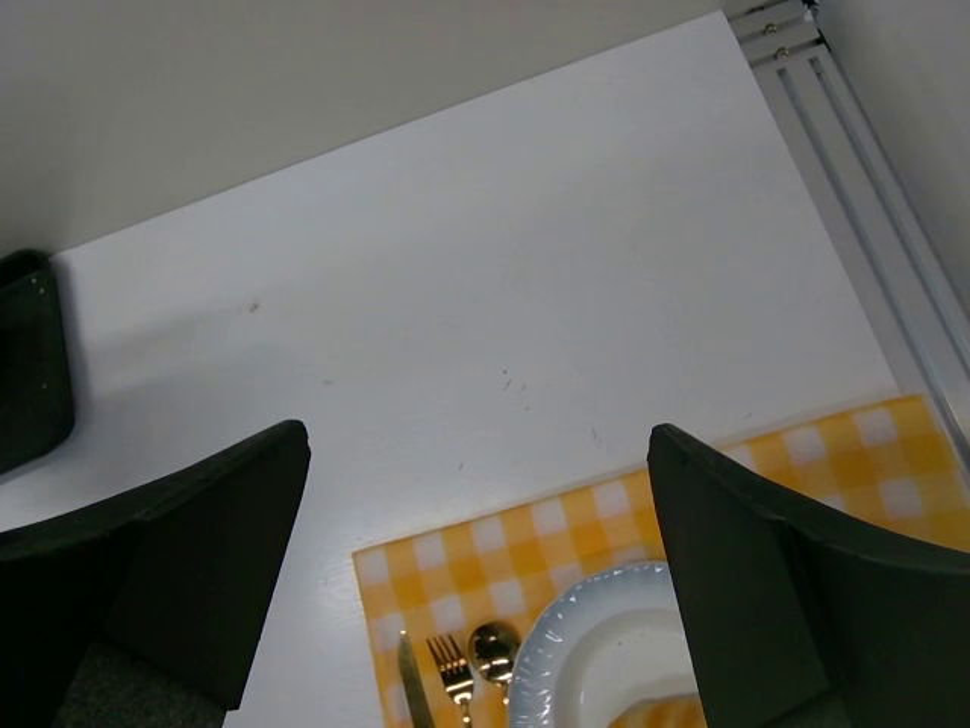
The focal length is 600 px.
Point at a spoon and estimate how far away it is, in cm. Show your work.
Pixel: (493, 643)
Opposite edges: (468, 655), (513, 665)
Apparent size = √((513 - 468)² + (665 - 655)²) = 46 px
Real size ≈ 3.7 cm
Depth = focal length × real size / apparent size = 600 × 3.7 / 46 = 48.3 cm
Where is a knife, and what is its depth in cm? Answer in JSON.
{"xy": [419, 698], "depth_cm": 46.2}
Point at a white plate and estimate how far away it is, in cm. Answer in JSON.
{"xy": [603, 651], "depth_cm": 43.6}
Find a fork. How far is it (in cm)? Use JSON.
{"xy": [452, 666], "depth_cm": 46.0}
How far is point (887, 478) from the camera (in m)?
0.419
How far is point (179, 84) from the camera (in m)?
0.486
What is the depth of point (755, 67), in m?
0.560
